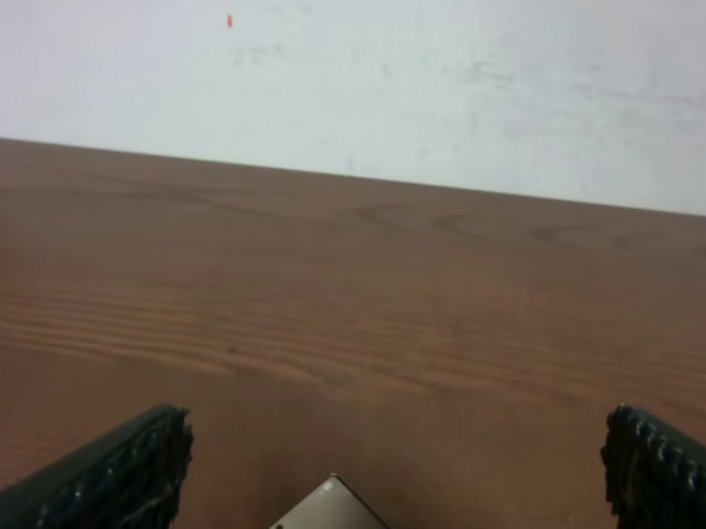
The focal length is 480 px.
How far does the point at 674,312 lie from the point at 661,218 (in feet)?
0.74

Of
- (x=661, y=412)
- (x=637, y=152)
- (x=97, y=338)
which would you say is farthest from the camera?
(x=637, y=152)

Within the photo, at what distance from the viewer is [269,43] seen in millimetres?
544

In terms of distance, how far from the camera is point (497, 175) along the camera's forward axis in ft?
1.97

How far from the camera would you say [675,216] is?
1.926 ft

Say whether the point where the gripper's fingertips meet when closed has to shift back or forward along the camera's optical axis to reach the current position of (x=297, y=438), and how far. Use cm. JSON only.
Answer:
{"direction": "forward", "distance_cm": 19.2}

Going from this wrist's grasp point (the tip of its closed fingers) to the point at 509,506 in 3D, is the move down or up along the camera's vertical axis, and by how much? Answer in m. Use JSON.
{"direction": "down", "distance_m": 0.099}

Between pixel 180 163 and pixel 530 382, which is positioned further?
pixel 180 163

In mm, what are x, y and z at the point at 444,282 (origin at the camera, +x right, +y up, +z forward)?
(85, -17, 431)

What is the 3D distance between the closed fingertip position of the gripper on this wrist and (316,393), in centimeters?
22.9

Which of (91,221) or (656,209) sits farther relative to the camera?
(656,209)

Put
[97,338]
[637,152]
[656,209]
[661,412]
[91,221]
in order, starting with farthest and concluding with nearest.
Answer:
1. [656,209]
2. [637,152]
3. [91,221]
4. [97,338]
5. [661,412]

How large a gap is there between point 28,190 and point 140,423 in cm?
55.4

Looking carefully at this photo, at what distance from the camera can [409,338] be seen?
36.5 cm

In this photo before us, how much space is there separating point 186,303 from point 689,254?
1.716 feet

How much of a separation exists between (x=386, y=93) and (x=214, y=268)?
28.9cm

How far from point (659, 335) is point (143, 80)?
0.61m

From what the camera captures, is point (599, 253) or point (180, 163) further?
point (180, 163)

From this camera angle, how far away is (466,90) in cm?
54.8

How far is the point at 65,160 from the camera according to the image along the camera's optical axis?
605 millimetres

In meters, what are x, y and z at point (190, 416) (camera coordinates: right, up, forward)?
(-0.097, -0.092, 0.298)

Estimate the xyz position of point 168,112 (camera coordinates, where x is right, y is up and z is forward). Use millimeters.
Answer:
(-221, 184, 600)

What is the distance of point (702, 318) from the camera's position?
15.89 inches

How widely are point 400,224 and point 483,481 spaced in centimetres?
30.6

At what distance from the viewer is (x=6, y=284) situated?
0.40 meters

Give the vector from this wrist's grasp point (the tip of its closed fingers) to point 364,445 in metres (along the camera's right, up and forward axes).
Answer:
(-0.002, -0.074, 0.189)

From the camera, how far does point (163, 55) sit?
564 millimetres
